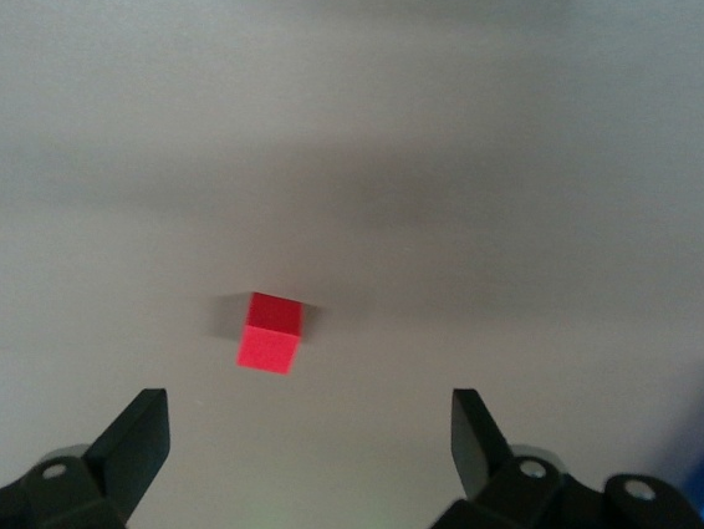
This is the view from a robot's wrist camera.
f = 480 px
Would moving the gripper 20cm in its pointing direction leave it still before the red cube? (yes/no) No.
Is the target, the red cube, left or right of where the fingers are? The red cube is positioned to the gripper's left.
